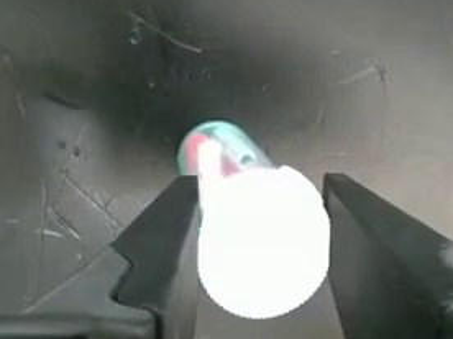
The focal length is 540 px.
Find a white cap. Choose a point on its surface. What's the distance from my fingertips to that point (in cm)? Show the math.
Where the fingertips would meet: at (271, 203), depth ≈ 10.9 cm
White cap: at (265, 220), depth ≈ 9.8 cm
Ahead = object depth − fingertip depth = 9.8 − 10.9 = -1.1 cm
Right of the fingertips ≈ -0.2 cm
Down from the fingertips ≈ 0.1 cm
Total distance = √(ahead² + right² + down²) = √((-1.1)² + (-0.2)² + 0.1²) = 1.1 cm
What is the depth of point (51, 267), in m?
0.16
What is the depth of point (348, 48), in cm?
15.8
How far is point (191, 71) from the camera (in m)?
0.15
